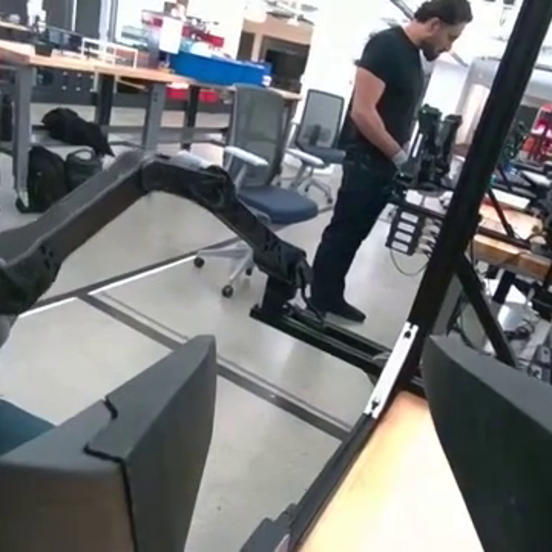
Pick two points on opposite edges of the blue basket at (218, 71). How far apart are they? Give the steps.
True size ≈ 76.3 cm
Edge pixels: (172, 64), (263, 78)
Apparent size = sqrt((263 - 172)^2 + (78 - 64)^2) = 92 px
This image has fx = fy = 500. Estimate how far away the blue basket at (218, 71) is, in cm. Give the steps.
Depth = focal length * true size / apparent size = 500 * 76.3 / 92 = 414.7 cm
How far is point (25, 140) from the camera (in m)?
3.09
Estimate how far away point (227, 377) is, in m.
2.16
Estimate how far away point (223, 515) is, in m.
1.51
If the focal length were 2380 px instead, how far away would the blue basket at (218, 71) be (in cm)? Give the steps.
Depth = focal length * true size / apparent size = 2380 * 76.3 / 92 = 1973.8 cm
